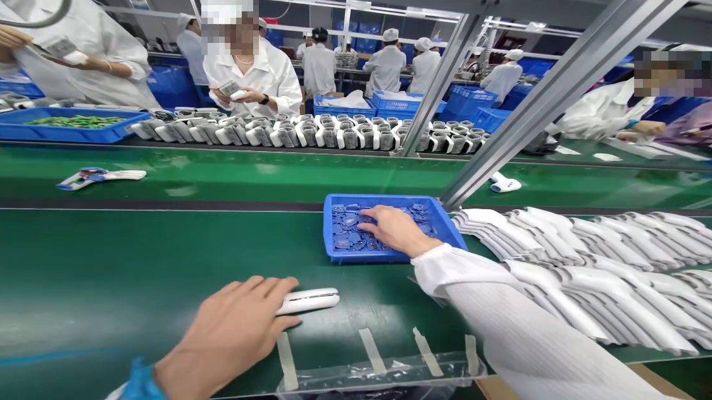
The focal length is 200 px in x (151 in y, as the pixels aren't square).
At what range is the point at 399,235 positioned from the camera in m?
0.303

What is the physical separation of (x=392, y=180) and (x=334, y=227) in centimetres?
56.6

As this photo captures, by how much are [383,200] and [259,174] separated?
1163 millimetres

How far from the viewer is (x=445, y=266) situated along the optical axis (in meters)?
0.239

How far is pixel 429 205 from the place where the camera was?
0.462 metres

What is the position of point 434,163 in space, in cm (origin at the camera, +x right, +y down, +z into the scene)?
(33.7, -21.3, 88.8)

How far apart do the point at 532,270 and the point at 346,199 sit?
36.6 cm

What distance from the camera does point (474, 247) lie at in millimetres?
477

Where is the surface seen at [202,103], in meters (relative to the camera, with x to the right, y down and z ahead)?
(-2.342, -1.967, 2.821)

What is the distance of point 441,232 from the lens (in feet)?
1.394

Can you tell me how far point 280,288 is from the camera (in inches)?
9.07

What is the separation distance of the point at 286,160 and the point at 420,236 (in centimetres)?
65.3

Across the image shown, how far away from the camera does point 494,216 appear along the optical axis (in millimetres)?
465

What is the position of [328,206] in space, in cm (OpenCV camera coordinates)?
(-5.5, 1.6, 39.2)

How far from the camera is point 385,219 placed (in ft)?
1.082

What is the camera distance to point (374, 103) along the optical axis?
1.852 m
